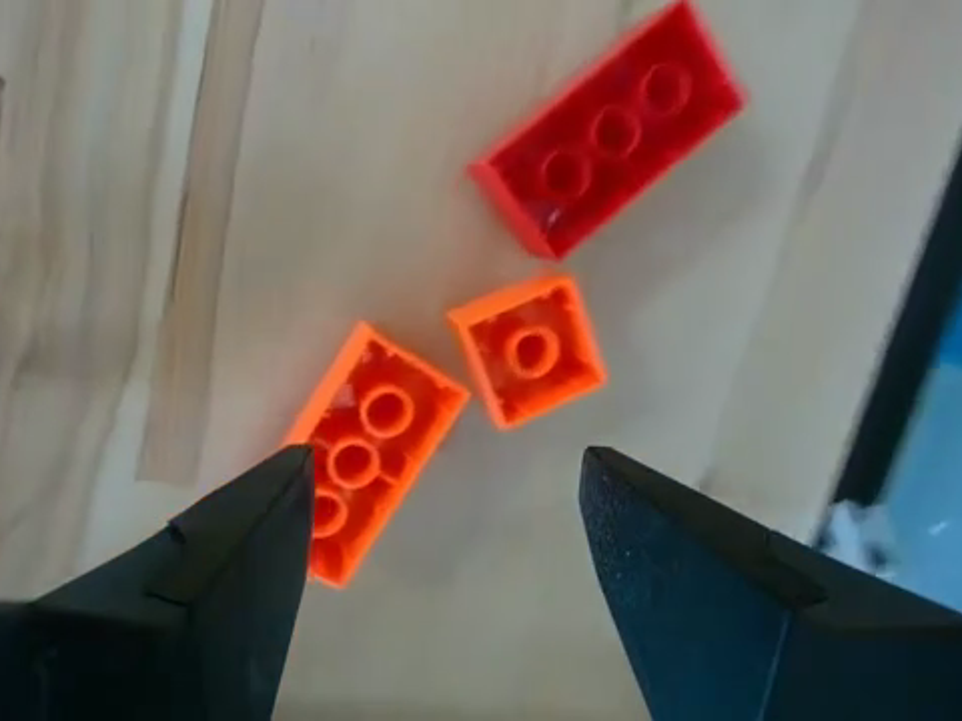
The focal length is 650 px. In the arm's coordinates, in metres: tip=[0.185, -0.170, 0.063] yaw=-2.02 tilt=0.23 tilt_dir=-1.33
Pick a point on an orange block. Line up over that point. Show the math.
Orange block: at (379, 413)
Going straight down, the gripper lands at: (397, 392)
Gap right in the picture ≈ -0.004 m
Gap up in the picture ≈ -0.006 m
Picture right, in the arm's axes = (cos(yaw), sin(yaw)) = (cos(-2.02), sin(-2.02)) = (-0.434, -0.901)
Picture up, in the arm's axes = (-sin(yaw), cos(yaw)) = (0.901, -0.434)
Move = gap right · picture right + gap up · picture up = -0.004 · (-0.434, -0.901) + (-0.006) · (0.901, -0.434) = (-0.004, 0.006) m
Target = tip + move = (0.185, -0.170) + (-0.004, 0.006) = (0.181, -0.164) m
Length of the move = √((-0.004)² + 0.006²) = 0.007 m
Already lined up (within 0.02 m)? 0.007 < 0.02, so yes
